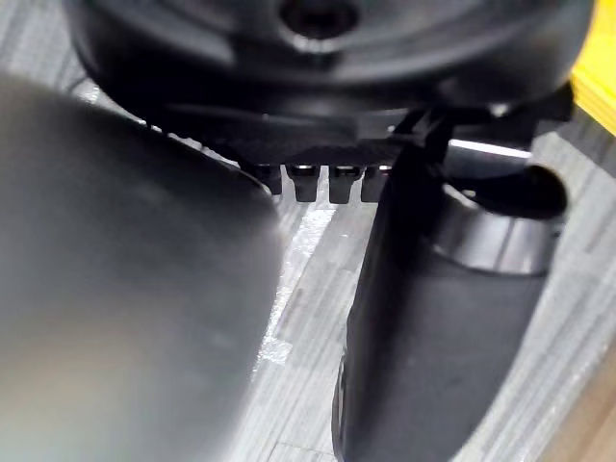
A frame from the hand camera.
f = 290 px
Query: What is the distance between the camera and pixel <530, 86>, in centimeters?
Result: Roughly 4.3 centimeters.
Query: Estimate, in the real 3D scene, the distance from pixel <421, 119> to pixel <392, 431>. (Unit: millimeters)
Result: It's about 65 millimeters.
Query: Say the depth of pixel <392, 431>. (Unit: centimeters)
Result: About 6.5 centimeters from the camera.
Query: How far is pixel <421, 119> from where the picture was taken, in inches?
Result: I'd estimate 1.9 inches.
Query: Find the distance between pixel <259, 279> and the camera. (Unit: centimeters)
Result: Maybe 7.5 centimeters.
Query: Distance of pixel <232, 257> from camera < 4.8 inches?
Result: yes
